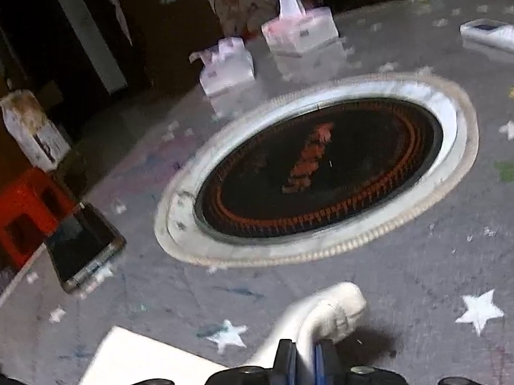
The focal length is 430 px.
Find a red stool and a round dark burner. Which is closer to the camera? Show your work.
Red stool: at (32, 205), depth: about 164.9 cm
Round dark burner: at (311, 171), depth: about 37.1 cm
Depths: 37.1 < 164.9
Closer: round dark burner
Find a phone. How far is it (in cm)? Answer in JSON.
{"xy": [83, 244], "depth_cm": 40.7}
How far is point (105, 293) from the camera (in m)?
0.34
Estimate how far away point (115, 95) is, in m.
4.29
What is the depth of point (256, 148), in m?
0.45
